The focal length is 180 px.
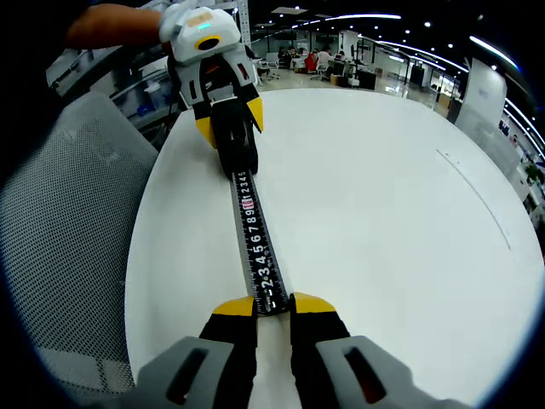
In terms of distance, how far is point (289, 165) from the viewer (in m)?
0.23

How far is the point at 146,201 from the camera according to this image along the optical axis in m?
0.20

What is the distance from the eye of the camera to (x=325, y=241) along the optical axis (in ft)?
0.51

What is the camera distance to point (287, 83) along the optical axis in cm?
326.2

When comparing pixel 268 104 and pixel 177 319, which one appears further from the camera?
pixel 268 104

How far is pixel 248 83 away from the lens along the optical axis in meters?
0.19

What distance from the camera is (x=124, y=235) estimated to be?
0.602 ft

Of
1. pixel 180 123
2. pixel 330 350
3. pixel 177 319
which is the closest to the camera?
pixel 330 350

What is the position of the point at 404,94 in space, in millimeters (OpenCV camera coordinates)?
(3417, -3076, 3081)

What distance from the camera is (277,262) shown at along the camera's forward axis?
0.432ft

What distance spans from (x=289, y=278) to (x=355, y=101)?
1.756 ft

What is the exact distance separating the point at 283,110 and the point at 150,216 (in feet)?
1.14

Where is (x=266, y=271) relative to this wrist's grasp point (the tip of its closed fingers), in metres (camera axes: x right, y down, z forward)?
(-0.011, -0.017, 0.000)

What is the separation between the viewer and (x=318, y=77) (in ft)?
11.83

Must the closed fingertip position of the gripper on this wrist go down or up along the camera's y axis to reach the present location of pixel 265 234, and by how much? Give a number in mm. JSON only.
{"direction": "up", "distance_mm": 41}

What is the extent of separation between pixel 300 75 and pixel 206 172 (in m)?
5.22

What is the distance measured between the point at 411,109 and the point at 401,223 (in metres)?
0.66

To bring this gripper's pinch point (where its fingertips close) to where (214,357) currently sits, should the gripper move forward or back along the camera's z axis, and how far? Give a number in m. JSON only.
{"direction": "back", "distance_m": 0.080}

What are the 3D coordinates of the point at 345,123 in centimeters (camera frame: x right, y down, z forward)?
(14.3, -17.8, 31.7)

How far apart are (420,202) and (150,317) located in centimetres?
32.4

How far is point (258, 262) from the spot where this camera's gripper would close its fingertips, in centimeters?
2.9

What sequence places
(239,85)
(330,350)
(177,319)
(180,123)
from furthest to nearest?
(180,123), (239,85), (177,319), (330,350)

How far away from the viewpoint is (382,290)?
11.9cm

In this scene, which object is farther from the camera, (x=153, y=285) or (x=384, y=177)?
(x=384, y=177)

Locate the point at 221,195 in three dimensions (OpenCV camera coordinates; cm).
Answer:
(-6.1, -1.7, 19.9)

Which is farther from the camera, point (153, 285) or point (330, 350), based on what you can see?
point (153, 285)

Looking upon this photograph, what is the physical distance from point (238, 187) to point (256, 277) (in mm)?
101
